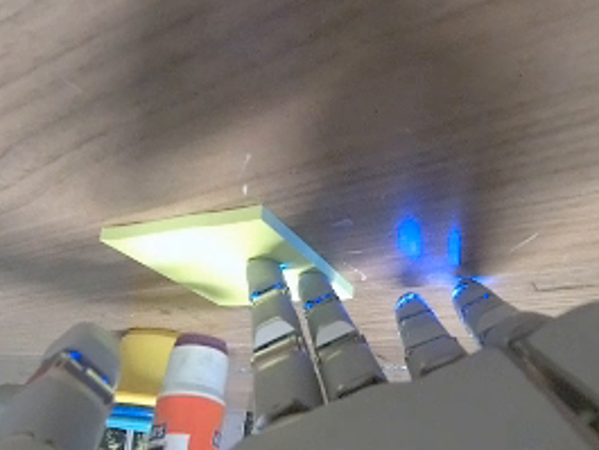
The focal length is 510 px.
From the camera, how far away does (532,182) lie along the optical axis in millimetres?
108

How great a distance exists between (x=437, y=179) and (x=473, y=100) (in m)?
0.024

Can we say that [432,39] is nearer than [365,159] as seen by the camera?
Yes

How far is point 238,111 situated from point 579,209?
0.080 metres

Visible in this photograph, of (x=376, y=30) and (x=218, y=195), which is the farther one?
(x=218, y=195)

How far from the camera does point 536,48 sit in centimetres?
7.9

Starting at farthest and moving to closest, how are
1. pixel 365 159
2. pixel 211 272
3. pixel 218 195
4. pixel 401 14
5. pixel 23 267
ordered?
1. pixel 23 267
2. pixel 211 272
3. pixel 218 195
4. pixel 365 159
5. pixel 401 14

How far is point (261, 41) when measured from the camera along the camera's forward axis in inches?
3.46

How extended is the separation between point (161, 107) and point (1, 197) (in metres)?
0.071

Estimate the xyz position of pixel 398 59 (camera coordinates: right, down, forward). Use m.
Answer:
(0.017, -0.025, 0.086)

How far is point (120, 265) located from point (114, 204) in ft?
0.131

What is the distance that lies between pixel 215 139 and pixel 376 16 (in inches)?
1.79

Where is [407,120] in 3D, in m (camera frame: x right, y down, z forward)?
(0.022, -0.018, 0.098)

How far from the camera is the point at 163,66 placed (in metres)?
0.097

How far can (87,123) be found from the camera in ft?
0.375

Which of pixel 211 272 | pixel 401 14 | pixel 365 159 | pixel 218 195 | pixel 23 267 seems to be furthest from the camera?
pixel 23 267

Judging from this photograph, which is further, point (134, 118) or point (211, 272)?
point (211, 272)

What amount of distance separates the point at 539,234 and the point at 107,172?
0.109 meters

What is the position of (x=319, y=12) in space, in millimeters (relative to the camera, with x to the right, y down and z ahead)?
(4, -30, 81)

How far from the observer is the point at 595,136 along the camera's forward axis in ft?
0.306

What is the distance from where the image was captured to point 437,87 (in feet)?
0.295

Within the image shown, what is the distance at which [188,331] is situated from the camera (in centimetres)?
23.0

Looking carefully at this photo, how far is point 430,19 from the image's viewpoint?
0.258 ft
